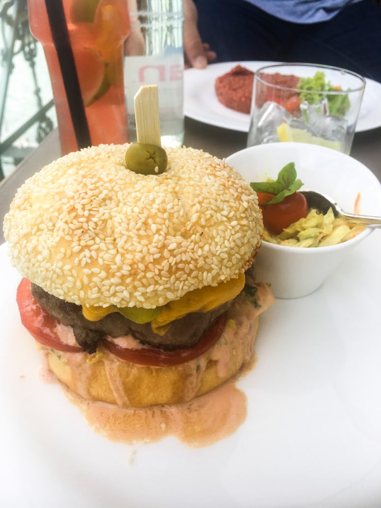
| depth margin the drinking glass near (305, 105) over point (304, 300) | 65 millimetres |
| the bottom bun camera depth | 287 millimetres |
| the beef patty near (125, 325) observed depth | 277 millimetres |
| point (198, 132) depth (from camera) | 512 millimetres |
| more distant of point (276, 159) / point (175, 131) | point (175, 131) |
